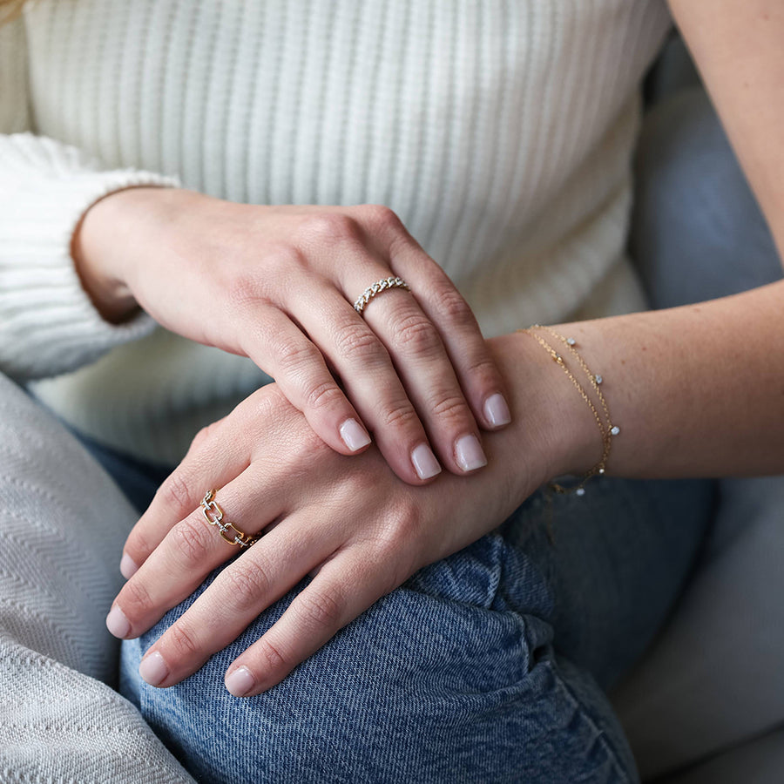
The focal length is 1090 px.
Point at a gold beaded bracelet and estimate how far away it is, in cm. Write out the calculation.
Position in the image: (584, 394)
Endpoints: (552, 329), (601, 474)
Apparent size = sqrt((601 - 552)**2 + (474 - 329)**2) = 153 px
Actual size ~ 5.1 cm
Depth = focal length * actual size / apparent size = 1090 * 5.1 / 153 = 36.3 cm
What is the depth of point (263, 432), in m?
0.33
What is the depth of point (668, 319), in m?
0.38
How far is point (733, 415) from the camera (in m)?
0.38
